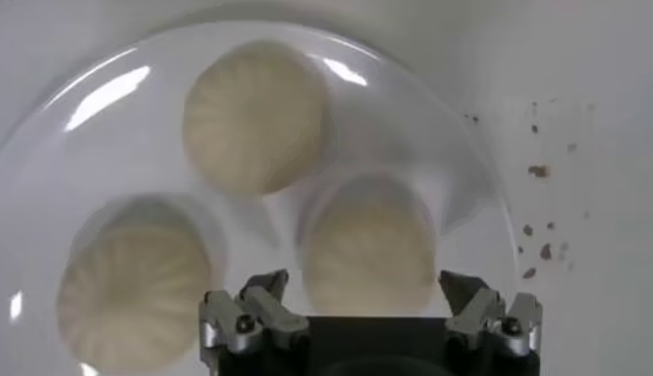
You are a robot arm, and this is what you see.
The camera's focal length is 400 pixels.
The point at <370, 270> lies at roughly 23.9 cm from the camera.
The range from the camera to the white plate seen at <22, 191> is 22.2 cm.
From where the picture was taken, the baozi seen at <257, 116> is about 22.0 cm away.
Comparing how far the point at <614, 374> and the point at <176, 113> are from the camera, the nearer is the point at <176, 113>.
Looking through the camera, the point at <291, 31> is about 22.5 cm away.
